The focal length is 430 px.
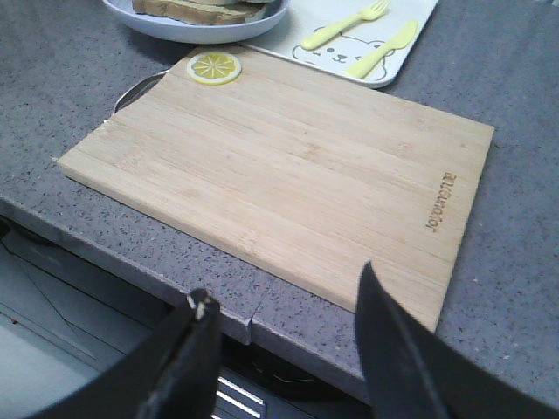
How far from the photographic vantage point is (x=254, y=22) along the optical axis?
47.2cm

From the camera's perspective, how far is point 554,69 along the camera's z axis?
52.3 centimetres

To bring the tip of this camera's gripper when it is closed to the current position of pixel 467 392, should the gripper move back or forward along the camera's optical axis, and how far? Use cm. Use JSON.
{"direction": "back", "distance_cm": 5.1}

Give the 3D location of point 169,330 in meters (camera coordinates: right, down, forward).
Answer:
(-0.022, 0.027, 0.089)

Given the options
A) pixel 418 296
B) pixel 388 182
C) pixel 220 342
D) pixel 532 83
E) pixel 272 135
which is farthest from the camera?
pixel 532 83

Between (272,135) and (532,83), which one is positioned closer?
(272,135)

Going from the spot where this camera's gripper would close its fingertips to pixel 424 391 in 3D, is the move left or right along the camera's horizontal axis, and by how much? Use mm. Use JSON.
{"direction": "right", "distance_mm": 20}

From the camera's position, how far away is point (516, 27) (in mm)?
584

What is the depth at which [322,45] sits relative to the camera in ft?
1.73

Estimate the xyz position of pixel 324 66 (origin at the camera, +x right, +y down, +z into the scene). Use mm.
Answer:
(55, -154, 499)

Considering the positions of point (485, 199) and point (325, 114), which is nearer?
point (485, 199)

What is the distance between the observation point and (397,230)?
336mm

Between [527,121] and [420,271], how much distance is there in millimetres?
251

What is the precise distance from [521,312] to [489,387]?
292mm

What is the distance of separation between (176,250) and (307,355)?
12.6cm

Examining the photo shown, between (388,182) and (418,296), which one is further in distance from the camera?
(388,182)

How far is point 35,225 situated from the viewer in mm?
366

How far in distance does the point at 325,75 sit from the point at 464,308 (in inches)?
10.76

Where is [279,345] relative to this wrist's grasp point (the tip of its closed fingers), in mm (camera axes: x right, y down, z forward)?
(-1, 71, 189)

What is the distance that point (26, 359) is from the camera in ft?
3.37

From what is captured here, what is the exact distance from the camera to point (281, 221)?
0.34m

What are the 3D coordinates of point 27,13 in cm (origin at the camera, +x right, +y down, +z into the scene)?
(-31.9, -23.8, 55.4)

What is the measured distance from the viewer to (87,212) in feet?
1.17

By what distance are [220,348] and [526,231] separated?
342 mm

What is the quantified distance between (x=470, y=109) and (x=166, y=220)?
0.34 meters

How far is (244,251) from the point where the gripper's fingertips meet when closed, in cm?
20.8

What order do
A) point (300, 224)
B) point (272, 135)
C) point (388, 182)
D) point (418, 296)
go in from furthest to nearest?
point (272, 135) → point (388, 182) → point (300, 224) → point (418, 296)
